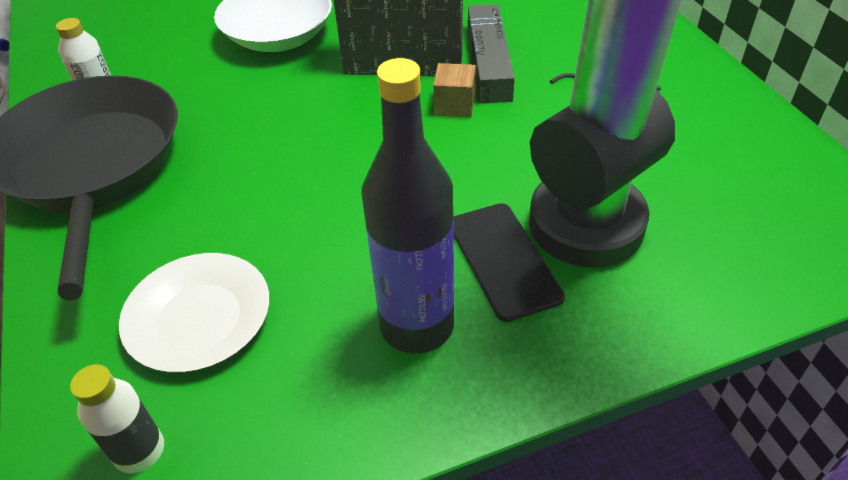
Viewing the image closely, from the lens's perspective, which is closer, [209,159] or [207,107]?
[209,159]

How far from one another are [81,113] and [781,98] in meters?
0.941

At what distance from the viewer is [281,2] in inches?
44.88

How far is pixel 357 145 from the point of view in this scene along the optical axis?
92.6 cm

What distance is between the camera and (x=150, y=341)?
718 millimetres

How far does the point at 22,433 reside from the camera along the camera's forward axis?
664 millimetres

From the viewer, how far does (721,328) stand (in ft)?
2.346

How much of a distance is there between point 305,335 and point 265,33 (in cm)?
57.7

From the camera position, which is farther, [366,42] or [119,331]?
[366,42]

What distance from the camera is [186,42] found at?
1107mm

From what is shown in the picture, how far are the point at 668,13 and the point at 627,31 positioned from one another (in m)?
0.034

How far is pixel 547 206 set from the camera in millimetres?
790

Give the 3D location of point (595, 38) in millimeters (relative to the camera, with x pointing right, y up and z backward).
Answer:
(146, 171, -612)

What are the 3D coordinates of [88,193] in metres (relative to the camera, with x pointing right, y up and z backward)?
(-0.382, 0.053, -0.821)

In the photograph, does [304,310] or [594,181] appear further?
[304,310]

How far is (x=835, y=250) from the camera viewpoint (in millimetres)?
778

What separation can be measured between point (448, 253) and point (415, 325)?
3.41 inches

